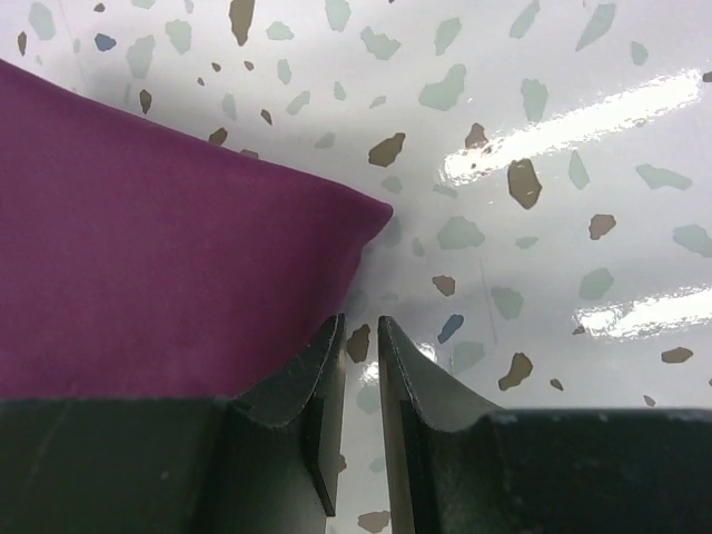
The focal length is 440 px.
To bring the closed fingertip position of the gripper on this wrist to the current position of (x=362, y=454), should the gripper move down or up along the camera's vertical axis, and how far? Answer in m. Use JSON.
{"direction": "down", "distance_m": 0.075}

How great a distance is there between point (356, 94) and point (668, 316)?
158 mm

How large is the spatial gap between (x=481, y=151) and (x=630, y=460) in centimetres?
16.7

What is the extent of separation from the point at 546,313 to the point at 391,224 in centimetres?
7.7

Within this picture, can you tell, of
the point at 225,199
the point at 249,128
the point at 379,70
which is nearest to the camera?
the point at 225,199

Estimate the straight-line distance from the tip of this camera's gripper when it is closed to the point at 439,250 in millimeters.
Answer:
64

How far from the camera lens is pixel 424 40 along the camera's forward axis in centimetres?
18.3

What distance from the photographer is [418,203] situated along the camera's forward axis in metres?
0.195

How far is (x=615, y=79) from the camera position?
0.530 ft

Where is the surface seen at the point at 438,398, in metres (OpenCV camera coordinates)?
(0.013, 0.023, 0.079)

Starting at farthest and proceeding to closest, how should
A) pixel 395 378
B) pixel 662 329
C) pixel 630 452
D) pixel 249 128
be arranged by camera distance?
pixel 249 128 > pixel 662 329 > pixel 395 378 > pixel 630 452

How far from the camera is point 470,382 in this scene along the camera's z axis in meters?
0.199

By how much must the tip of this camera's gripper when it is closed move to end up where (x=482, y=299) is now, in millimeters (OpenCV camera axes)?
(53, -7, 42)

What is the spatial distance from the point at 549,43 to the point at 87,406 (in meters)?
0.190

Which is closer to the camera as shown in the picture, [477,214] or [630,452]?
[630,452]

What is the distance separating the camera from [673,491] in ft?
0.098

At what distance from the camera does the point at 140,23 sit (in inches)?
9.14

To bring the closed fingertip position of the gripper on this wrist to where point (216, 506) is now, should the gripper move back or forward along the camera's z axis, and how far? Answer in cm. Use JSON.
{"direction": "back", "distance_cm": 11.6}

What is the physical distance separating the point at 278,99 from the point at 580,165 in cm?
13.9

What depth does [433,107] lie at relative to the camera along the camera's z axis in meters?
0.186

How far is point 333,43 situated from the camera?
0.648 feet

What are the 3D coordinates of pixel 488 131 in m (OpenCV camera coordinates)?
(0.051, -0.059, 0.180)

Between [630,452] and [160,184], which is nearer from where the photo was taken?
[630,452]

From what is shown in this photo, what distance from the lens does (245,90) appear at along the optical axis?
217mm

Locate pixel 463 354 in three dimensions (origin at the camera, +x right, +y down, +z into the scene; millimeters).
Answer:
(44, 36, 198)

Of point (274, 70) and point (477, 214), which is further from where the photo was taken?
point (274, 70)

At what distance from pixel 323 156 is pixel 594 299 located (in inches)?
5.29
